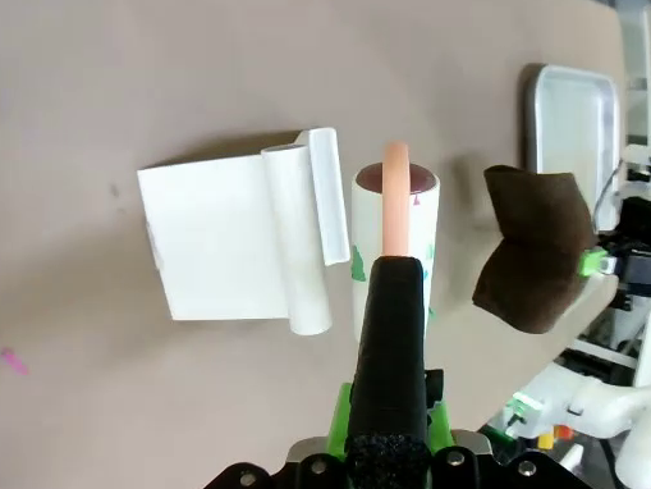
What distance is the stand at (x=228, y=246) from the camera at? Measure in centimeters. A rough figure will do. 27 centimeters.
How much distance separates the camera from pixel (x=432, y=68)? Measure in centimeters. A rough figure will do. 41 centimeters.
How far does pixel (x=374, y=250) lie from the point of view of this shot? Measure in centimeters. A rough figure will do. 23 centimeters.
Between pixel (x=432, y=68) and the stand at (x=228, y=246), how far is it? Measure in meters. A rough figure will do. 0.27 meters.
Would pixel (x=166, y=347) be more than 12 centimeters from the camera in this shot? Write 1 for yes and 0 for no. 1
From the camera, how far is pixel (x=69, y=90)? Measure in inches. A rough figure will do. 9 inches.
